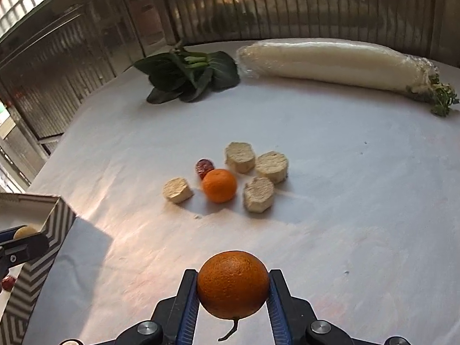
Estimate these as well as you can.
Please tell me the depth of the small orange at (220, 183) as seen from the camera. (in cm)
23.5 centimetres.
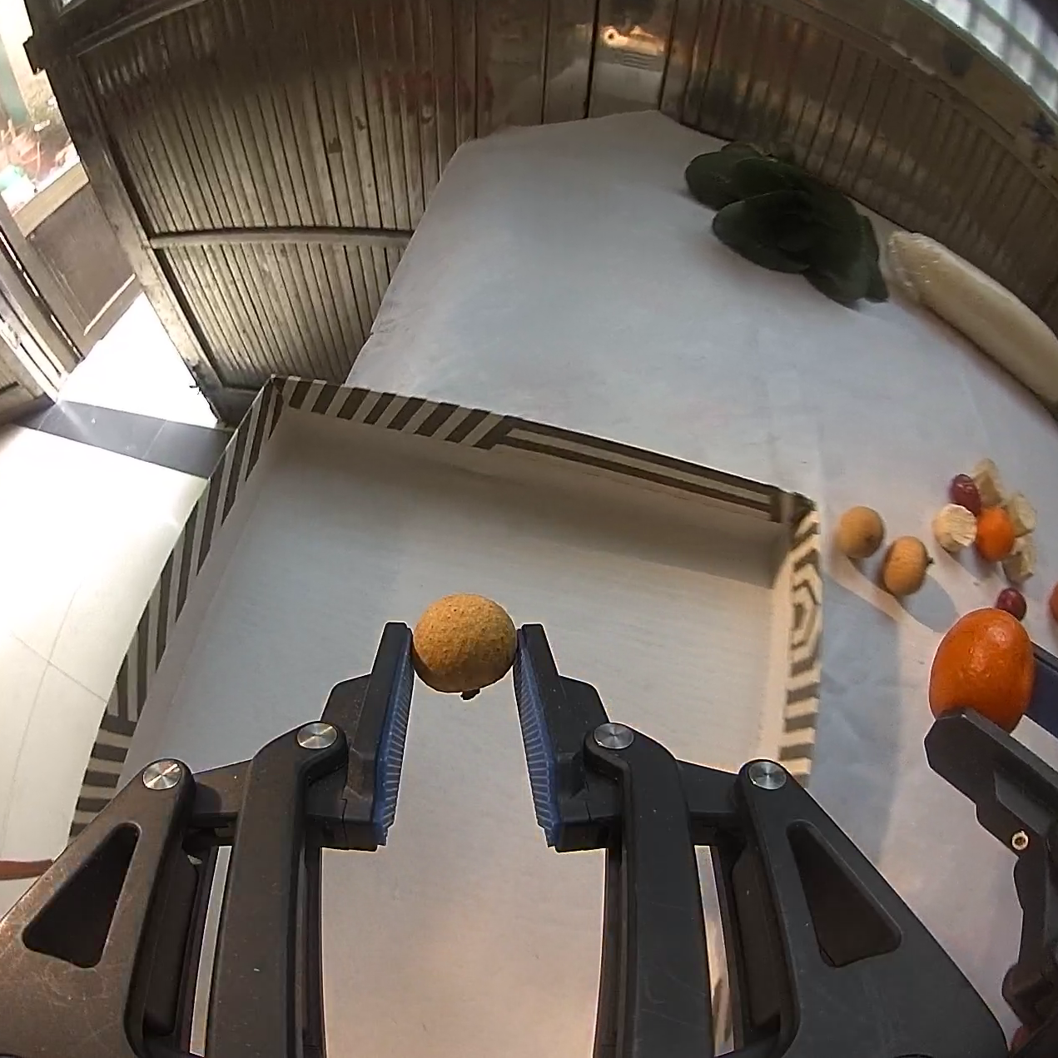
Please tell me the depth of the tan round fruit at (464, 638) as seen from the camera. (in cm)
11.1 centimetres.
